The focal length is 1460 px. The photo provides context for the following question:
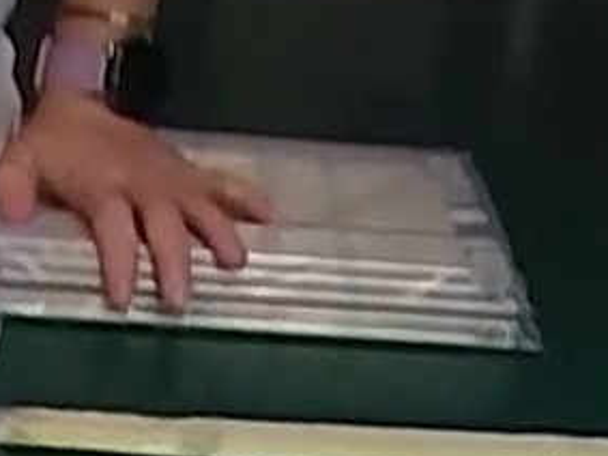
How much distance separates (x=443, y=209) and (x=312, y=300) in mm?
118

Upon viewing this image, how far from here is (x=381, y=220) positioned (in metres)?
0.75

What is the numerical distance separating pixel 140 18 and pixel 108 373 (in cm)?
20.6

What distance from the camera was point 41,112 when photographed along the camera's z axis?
77.2cm

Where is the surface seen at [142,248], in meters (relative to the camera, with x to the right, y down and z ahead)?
(-0.075, 0.009, 0.677)

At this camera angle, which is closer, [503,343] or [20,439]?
[20,439]

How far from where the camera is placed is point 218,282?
68.6 cm

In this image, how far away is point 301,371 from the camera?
2.266 ft

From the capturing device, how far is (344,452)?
0.60 meters

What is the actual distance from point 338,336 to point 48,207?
153 millimetres

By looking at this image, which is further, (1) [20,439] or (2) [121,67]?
(2) [121,67]

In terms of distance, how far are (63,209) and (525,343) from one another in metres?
0.23

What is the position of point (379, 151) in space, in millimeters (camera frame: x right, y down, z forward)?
(44, -44, 854)

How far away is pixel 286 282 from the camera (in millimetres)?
694

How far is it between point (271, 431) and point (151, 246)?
0.405ft

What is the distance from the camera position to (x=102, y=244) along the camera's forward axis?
679mm

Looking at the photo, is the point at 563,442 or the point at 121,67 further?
the point at 121,67

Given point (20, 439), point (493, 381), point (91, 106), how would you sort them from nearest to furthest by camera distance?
1. point (20, 439)
2. point (493, 381)
3. point (91, 106)

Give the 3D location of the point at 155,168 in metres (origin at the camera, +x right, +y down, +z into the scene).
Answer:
(-0.076, -0.030, 0.748)

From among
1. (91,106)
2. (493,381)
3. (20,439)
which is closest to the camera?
(20,439)

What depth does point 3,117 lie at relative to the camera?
0.71 metres

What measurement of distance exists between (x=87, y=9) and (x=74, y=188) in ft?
0.35

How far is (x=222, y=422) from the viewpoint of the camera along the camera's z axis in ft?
1.97
